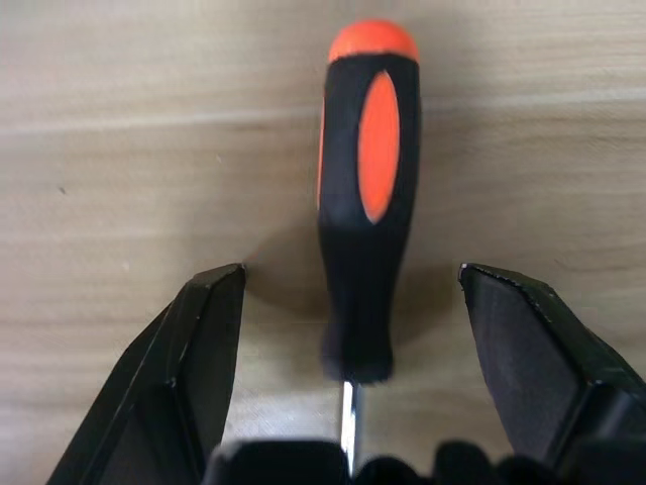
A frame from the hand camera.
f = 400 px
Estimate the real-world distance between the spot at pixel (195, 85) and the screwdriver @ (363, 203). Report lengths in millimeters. 61
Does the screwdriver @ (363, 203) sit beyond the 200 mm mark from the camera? No.
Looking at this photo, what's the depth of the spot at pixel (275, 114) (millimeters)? 110
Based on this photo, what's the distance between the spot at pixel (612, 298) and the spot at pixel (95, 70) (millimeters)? 162
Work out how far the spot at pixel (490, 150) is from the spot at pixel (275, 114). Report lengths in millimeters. 61
